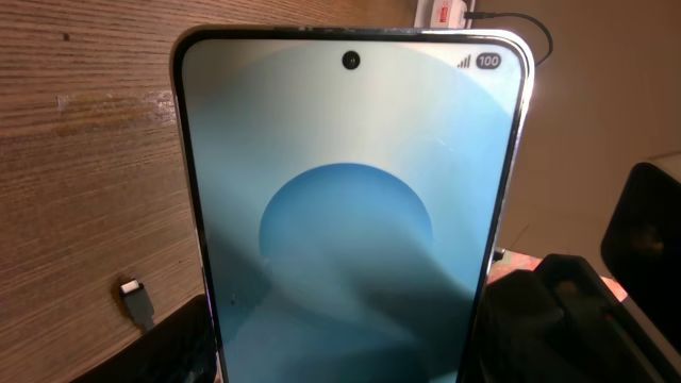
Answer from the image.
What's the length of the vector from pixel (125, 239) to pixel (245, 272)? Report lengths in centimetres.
Somewhere around 13.9 cm.

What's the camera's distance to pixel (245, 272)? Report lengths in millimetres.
Somewhere near 81 mm.

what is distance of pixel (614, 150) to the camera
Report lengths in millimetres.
Roughly 721 mm.

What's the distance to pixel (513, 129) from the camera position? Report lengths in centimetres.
It's about 7.1 cm away.

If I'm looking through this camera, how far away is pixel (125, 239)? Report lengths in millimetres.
The camera is 183 mm from pixel (125, 239).

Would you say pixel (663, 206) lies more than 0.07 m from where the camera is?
Yes.

